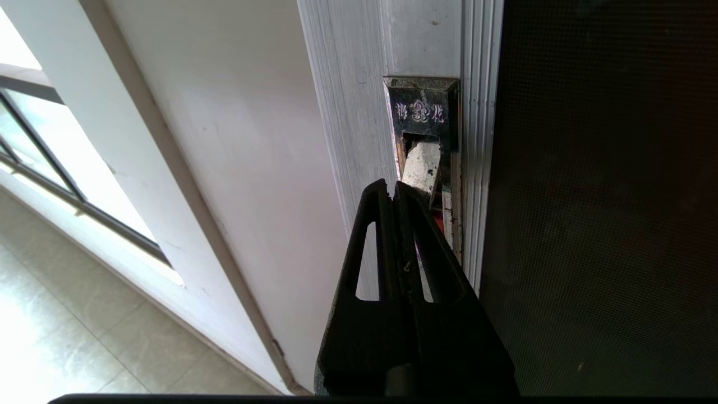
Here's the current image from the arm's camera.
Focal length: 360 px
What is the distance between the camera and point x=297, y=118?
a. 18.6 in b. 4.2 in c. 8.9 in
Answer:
a.
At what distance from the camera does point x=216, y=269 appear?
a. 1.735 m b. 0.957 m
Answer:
b.
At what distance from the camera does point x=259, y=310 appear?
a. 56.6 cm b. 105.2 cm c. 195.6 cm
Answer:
b.
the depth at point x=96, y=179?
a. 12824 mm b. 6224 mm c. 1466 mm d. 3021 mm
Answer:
c.
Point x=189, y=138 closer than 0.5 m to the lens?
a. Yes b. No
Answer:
b.
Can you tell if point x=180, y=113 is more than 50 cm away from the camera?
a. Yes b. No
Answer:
a.
